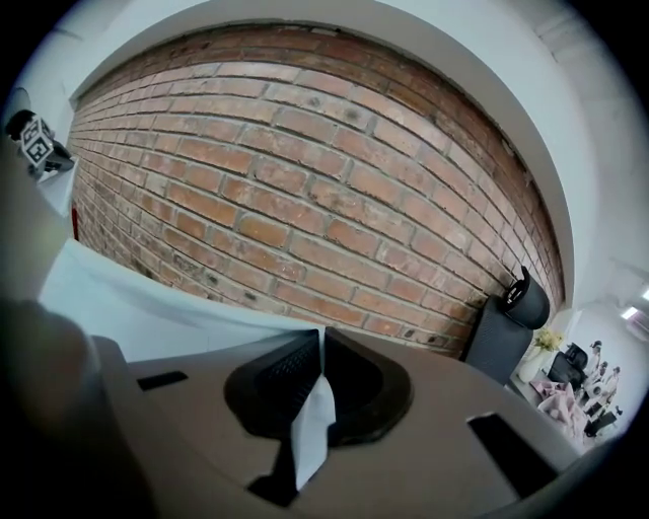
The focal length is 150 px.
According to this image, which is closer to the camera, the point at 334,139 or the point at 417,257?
the point at 334,139

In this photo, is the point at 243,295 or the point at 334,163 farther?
the point at 243,295

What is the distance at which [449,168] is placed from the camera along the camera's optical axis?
0.877ft

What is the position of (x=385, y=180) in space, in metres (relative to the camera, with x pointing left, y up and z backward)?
(-0.123, 0.153, -0.281)

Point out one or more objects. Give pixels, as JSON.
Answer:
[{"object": "cloth", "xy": [133, 303]}, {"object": "chair", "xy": [503, 340]}]

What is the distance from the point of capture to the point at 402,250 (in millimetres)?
321

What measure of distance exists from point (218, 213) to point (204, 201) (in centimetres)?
5.0

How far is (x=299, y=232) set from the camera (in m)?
0.310

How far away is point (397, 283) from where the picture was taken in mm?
343

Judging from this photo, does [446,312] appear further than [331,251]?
Yes

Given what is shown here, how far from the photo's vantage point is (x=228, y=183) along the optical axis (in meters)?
0.278

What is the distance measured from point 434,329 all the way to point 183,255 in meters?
0.758

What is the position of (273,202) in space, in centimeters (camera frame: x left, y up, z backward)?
(10.5, 10.9, -29.2)

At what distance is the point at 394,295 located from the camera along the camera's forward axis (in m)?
0.352

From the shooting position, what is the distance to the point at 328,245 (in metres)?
0.318

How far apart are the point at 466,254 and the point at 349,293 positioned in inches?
13.31

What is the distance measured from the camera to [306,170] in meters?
0.276

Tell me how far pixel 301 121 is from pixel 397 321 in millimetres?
527
